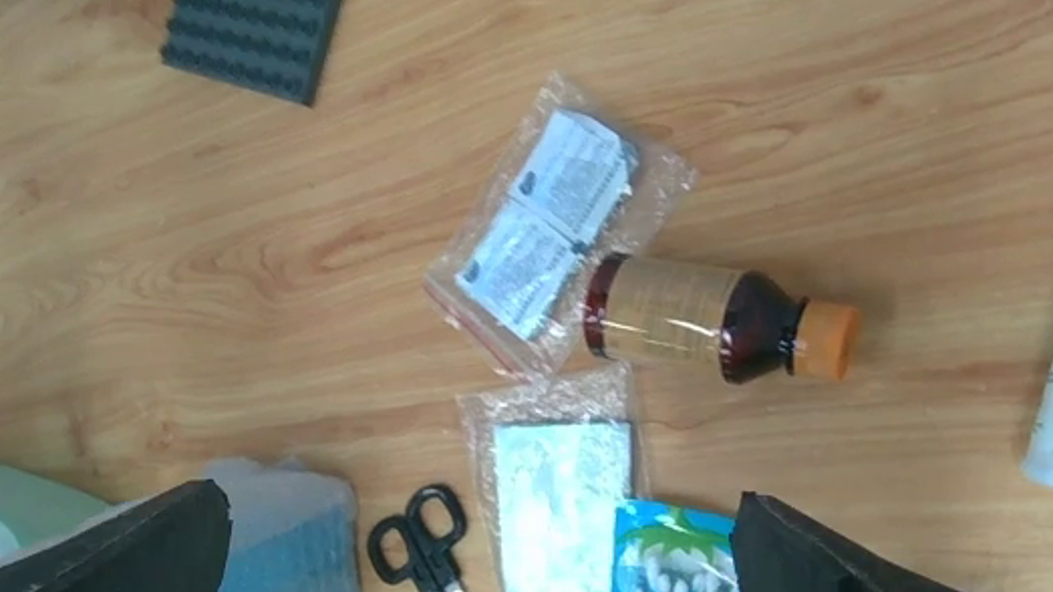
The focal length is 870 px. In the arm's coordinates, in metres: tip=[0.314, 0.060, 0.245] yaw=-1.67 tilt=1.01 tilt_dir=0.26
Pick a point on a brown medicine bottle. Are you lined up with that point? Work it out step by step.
Brown medicine bottle: at (671, 313)
Going straight down, the gripper lands at: (783, 458)
Gap right in the picture ≈ -0.031 m
Gap up in the picture ≈ 0.056 m
Picture right, in the arm's axes = (cos(yaw), sin(yaw)) = (cos(-1.67), sin(-1.67)) = (-0.099, -0.995)
Picture up, in the arm's axes = (-sin(yaw), cos(yaw)) = (0.995, -0.099)
Move = gap right × picture right + gap up × picture up = -0.031 × (-0.099, -0.995) + 0.056 × (0.995, -0.099) = (0.059, 0.025) m
Goal = tip + move = (0.314, 0.060) + (0.059, 0.025) = (0.373, 0.085) m
Distance to move = √(0.059² + 0.025²) = 0.064 m
Lined up (within 0.02 m)? 0.064 ≥ 0.02, so no
